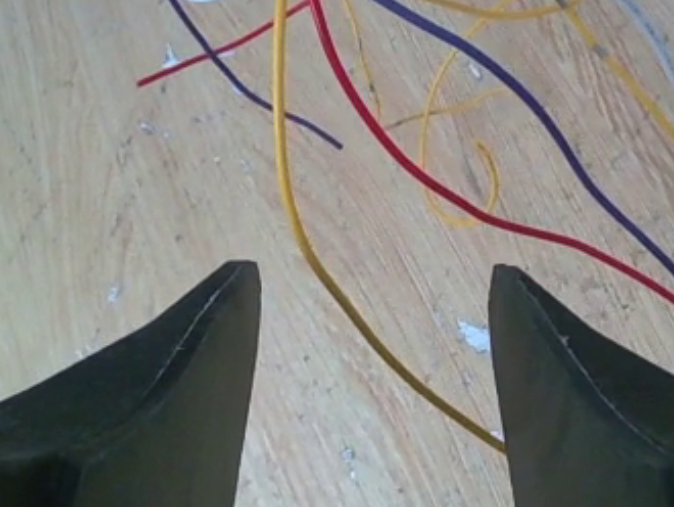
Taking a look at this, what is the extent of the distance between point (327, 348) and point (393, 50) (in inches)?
5.01

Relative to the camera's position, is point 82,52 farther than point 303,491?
Yes

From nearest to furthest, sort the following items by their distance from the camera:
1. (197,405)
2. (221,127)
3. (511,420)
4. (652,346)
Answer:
1. (197,405)
2. (511,420)
3. (652,346)
4. (221,127)

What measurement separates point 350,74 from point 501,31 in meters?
0.067

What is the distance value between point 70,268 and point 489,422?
0.209m

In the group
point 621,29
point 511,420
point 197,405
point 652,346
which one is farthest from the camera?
point 621,29

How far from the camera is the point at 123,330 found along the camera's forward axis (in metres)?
0.358

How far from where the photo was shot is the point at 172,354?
0.099 metres

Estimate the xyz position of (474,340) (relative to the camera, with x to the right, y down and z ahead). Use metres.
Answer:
(0.050, 0.031, 0.288)

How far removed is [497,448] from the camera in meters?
0.274

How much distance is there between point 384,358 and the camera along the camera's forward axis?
298 millimetres

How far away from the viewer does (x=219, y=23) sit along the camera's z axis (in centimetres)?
38.2

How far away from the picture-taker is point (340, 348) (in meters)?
0.310

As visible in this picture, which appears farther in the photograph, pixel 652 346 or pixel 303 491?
pixel 303 491

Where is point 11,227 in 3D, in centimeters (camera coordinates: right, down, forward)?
(-15.9, -1.3, 40.5)

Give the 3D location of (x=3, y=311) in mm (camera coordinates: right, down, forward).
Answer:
(-157, 27, 392)

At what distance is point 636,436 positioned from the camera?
0.072 m

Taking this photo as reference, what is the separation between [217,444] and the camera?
0.375ft

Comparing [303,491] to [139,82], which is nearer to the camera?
[303,491]

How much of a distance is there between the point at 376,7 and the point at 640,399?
28.9 centimetres

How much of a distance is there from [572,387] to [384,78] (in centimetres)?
26.1

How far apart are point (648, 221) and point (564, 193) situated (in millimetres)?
32

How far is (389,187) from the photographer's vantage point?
1.047 ft
